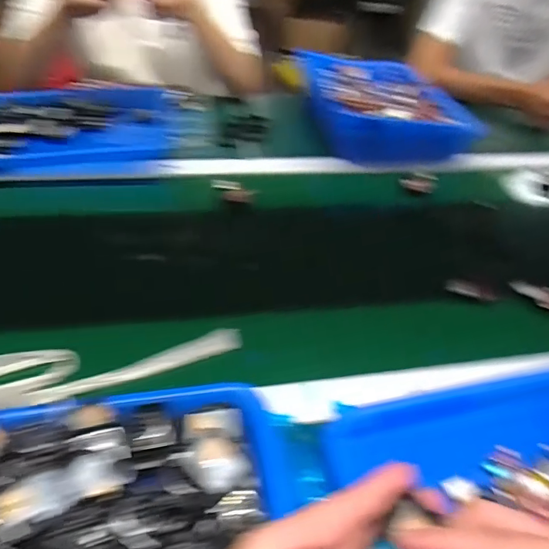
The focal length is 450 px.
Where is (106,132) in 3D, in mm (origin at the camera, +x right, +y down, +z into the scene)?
(-272, -229, 731)

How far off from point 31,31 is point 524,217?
1.343 meters

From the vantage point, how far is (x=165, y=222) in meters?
1.072

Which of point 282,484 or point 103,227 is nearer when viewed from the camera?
point 282,484

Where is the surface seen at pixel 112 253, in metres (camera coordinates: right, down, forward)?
(-0.363, -0.047, 1.011)

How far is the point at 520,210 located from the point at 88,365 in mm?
1293

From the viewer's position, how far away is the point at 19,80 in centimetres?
84.3

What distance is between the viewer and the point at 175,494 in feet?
1.024

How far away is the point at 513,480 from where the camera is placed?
1.230 ft

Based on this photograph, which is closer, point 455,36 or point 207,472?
point 207,472

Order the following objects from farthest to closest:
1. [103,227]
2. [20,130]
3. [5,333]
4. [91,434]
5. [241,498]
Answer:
[103,227] → [5,333] → [20,130] → [91,434] → [241,498]

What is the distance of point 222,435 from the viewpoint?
36.0 cm

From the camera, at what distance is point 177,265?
42.14 inches

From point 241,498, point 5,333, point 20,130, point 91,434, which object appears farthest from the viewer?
point 5,333

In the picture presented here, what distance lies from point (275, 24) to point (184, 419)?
260.8 centimetres

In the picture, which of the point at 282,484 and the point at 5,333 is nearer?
the point at 282,484

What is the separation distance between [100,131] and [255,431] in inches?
22.53

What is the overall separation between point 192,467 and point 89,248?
75.6 cm

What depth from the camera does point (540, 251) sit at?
1.421 meters

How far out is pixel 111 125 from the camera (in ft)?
2.421

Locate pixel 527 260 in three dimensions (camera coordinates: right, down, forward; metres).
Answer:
(0.809, -0.046, 1.446)

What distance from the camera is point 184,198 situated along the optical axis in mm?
753

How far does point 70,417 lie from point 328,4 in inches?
102.12
